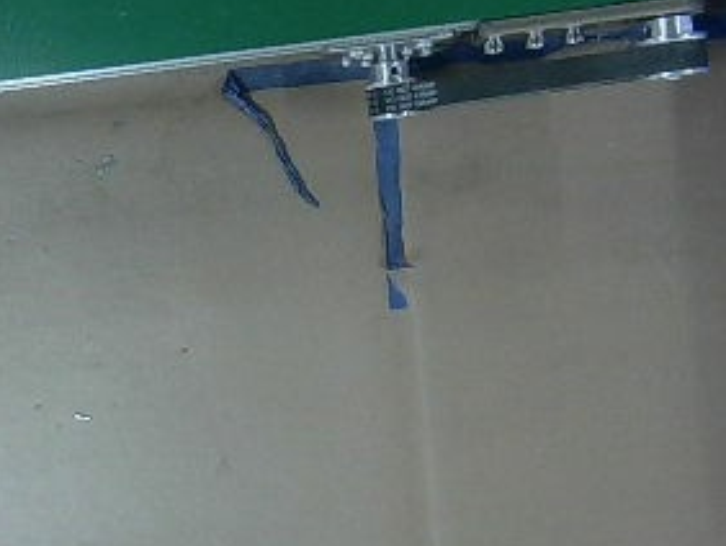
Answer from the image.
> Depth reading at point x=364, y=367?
The camera is 51.0 centimetres from point x=364, y=367.
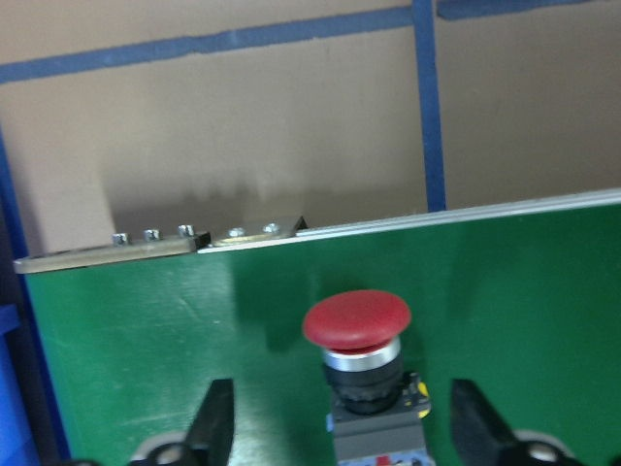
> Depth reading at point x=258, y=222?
The camera is 25.0 centimetres from point x=258, y=222.
